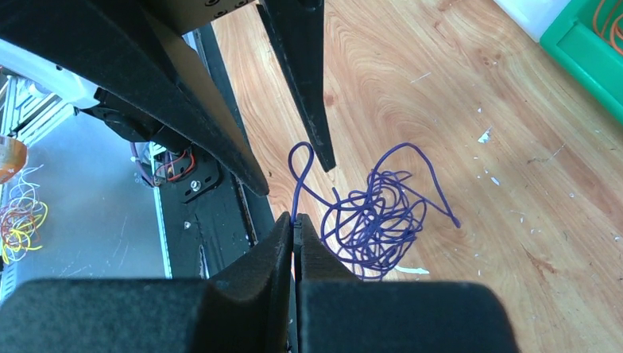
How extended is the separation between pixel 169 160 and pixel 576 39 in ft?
1.556

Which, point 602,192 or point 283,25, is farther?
point 602,192

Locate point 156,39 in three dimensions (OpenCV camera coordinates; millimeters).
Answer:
(-41, -36, 89)

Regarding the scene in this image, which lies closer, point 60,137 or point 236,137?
point 236,137

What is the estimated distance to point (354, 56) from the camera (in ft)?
1.337

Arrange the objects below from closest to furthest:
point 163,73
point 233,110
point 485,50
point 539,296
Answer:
point 163,73 < point 539,296 < point 485,50 < point 233,110

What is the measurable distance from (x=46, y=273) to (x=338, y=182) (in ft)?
1.691

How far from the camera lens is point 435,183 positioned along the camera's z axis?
317mm

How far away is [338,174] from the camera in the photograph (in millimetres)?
366

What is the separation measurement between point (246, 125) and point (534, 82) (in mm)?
322

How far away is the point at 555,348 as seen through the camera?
24.1 cm

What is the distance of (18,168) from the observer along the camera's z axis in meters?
0.682

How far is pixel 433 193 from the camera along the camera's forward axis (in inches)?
12.38

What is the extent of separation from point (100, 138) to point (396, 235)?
21.61 inches

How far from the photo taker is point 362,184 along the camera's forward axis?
0.349 m

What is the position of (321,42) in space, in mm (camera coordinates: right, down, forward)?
(3, -42, 106)

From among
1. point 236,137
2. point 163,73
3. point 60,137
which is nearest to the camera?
point 163,73

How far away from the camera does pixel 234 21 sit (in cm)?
53.8

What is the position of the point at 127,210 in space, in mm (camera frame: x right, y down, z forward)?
(-272, 50, 502)

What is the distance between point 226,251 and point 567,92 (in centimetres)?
37.4

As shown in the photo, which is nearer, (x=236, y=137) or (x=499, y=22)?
(x=236, y=137)

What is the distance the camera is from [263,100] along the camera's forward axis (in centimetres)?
45.2

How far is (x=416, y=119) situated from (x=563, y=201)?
14.3 cm
